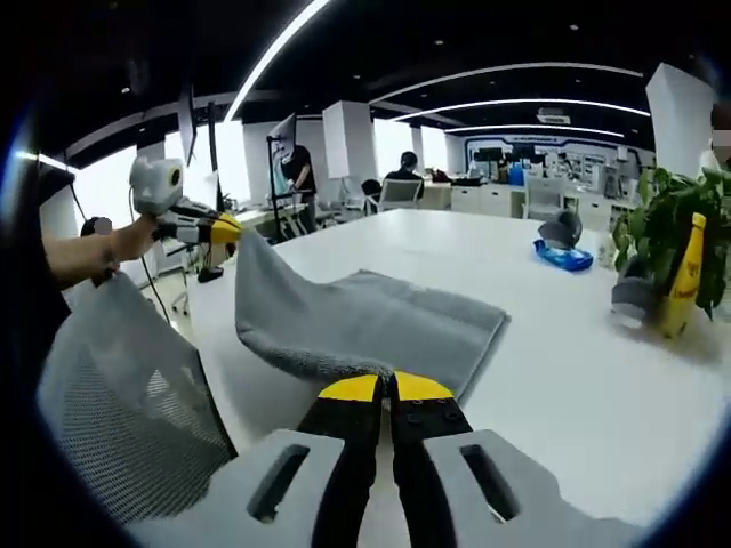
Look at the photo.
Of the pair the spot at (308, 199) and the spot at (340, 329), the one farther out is the spot at (308, 199).
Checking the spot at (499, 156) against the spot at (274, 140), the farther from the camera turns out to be the spot at (499, 156).
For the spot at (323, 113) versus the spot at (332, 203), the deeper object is the spot at (323, 113).
